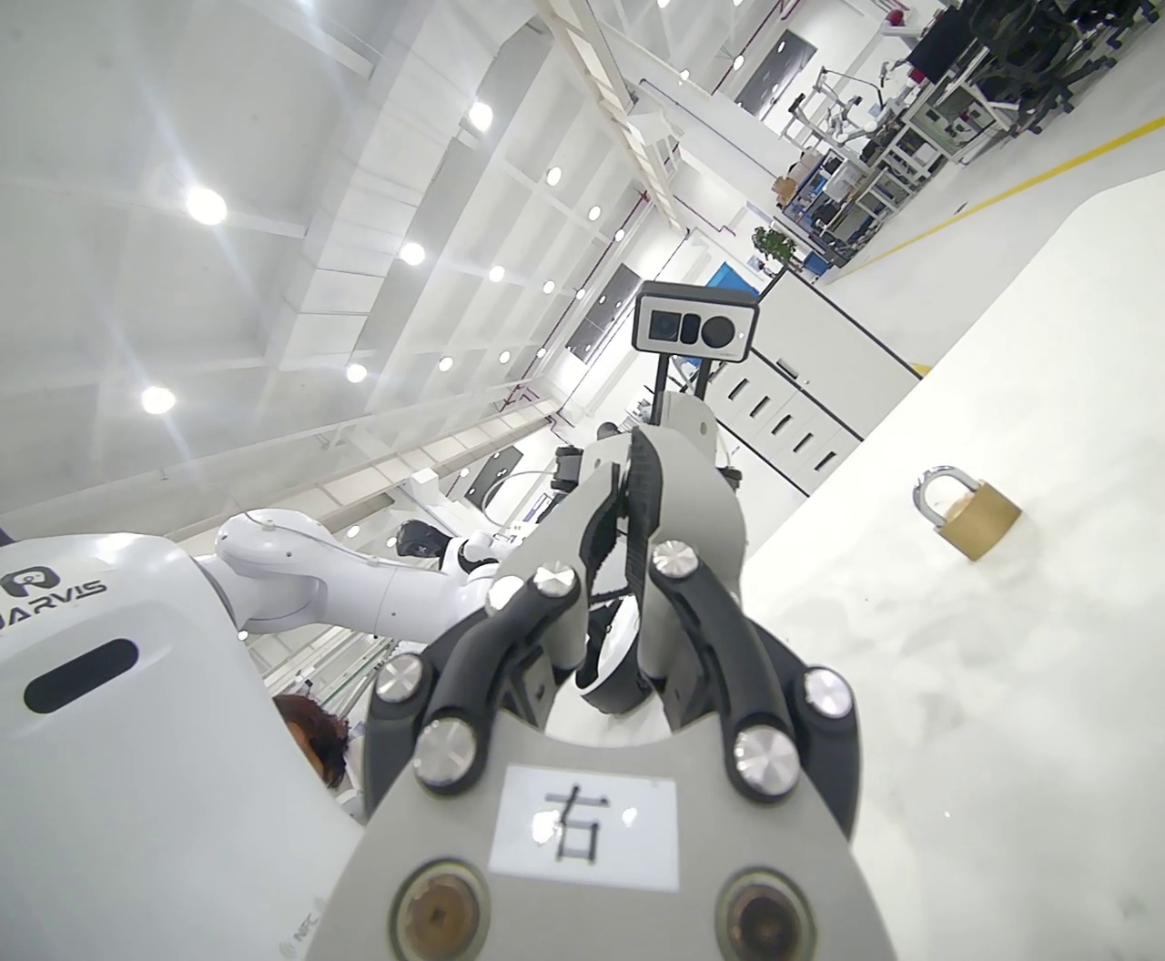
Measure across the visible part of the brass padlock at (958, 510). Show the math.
True size ≈ 4.3 cm
Opposite edges: (939, 535), (981, 481)
Size in pixels = √((981 − 939)² + (535 − 481)²) = 68 px
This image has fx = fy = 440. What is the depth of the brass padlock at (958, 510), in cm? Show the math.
Depth = focal length × true size / size in pixels = 440 × 4.3 / 68 = 27.8 cm
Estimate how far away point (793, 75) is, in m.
5.348
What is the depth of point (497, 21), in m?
2.962
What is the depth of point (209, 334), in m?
3.021
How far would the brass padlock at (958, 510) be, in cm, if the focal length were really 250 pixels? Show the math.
Depth = focal length × true size / size in pixels = 250 × 4.3 / 68 = 15.8 cm
